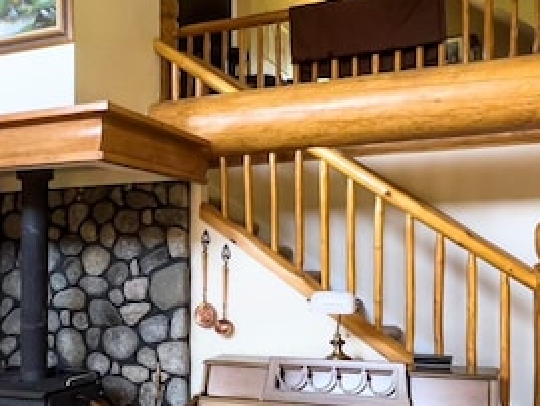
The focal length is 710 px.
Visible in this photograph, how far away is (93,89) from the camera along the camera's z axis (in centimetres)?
356

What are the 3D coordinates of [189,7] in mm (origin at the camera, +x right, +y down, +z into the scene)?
(-828, -1963, 7206)

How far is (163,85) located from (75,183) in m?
0.83

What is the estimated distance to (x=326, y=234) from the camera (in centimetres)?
390

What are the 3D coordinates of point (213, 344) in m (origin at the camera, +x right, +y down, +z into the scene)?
(-0.34, 0.84, 4.15)

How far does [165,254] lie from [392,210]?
5.22 ft

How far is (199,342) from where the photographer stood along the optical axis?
4199mm

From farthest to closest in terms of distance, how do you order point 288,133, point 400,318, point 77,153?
1. point 400,318
2. point 288,133
3. point 77,153

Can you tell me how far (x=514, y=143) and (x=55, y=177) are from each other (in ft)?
9.41

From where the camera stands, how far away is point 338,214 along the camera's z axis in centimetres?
476

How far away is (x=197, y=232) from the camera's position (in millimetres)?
4241

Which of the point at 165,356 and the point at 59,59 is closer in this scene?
the point at 59,59

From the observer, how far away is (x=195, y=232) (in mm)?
4247

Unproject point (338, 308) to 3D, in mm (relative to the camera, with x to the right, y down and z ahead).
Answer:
(315, 508, 3454)

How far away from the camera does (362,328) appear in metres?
3.72

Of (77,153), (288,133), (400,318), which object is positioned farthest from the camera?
(400,318)

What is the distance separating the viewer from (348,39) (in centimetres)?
430

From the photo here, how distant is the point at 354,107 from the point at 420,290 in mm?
1568

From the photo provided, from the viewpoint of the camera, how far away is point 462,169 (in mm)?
4749

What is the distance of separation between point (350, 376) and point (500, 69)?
5.33 ft

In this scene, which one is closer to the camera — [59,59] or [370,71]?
[59,59]

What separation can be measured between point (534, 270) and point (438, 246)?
0.44 m

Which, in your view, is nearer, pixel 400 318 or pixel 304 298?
pixel 304 298
